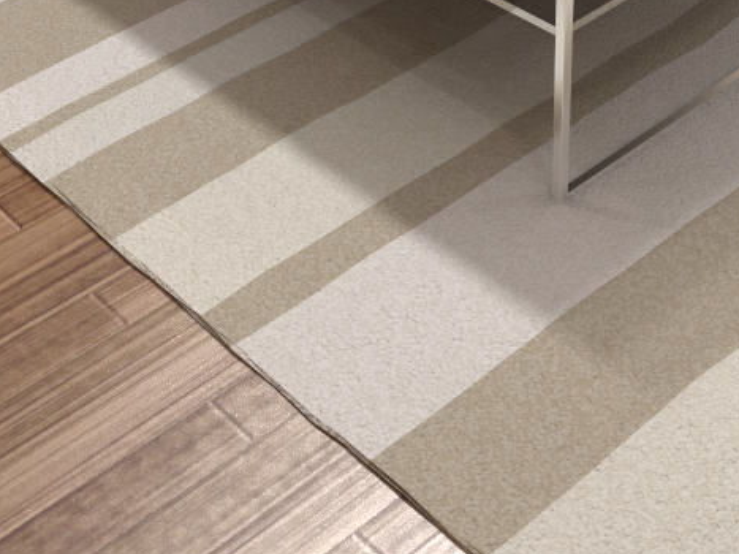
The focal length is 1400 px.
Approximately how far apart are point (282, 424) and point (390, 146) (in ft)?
1.68

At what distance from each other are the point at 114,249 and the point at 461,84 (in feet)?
1.88

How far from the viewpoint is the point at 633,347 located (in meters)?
1.66

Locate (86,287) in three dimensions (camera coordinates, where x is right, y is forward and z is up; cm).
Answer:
(-36, 181, -1)

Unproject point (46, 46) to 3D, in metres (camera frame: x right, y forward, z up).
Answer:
(-0.51, 2.22, 0.37)

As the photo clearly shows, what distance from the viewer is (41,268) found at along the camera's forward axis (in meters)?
1.84

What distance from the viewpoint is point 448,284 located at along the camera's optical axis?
1.75 meters

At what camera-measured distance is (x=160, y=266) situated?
1.82m

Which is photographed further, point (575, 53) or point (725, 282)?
point (575, 53)

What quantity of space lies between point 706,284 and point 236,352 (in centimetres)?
58

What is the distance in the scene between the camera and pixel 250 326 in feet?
5.67

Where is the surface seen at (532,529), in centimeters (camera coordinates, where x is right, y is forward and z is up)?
(17, 148, -26)

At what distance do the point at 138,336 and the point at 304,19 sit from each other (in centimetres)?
71

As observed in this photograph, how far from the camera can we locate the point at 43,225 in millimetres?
1906

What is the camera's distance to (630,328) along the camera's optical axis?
168 cm

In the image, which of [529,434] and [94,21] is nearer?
[529,434]

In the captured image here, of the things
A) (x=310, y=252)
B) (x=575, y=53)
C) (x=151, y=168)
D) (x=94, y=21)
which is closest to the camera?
(x=310, y=252)

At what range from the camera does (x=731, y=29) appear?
2.12m

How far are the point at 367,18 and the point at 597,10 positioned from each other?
58 cm

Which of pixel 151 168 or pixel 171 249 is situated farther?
pixel 151 168

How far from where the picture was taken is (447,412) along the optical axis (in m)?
1.61

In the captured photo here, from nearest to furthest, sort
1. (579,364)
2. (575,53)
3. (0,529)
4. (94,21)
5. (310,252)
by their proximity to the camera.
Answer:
(0,529) < (579,364) < (310,252) < (575,53) < (94,21)

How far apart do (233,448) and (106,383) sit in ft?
0.63
